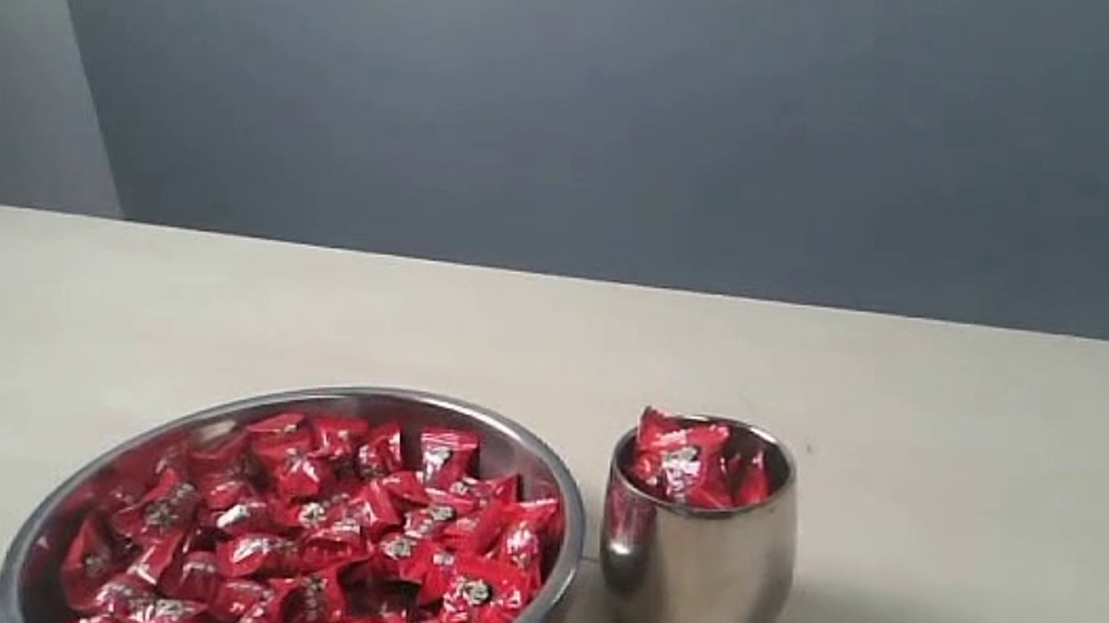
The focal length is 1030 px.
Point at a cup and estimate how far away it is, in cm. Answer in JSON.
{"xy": [697, 573], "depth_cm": 37.1}
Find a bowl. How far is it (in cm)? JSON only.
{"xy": [30, 560], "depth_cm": 41.5}
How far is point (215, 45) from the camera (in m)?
1.110
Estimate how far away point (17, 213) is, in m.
0.886
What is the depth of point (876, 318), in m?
0.652
